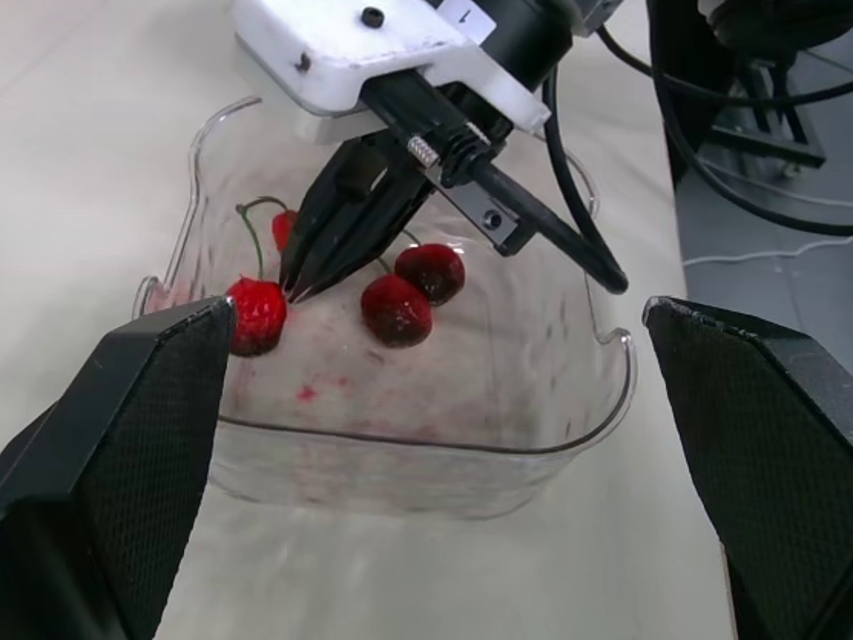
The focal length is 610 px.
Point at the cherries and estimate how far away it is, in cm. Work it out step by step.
Location: (399, 306)
Endpoints: (369, 286), (422, 339)
Size in the image = √((422 − 369)² + (339 − 286)²) = 75 px
True size ≈ 3.2 cm
Depth = focal length × true size / size in the image = 610 × 3.2 / 75 = 26.0 cm
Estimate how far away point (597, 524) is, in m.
0.222
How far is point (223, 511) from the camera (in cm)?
20.9
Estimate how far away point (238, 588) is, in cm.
19.5
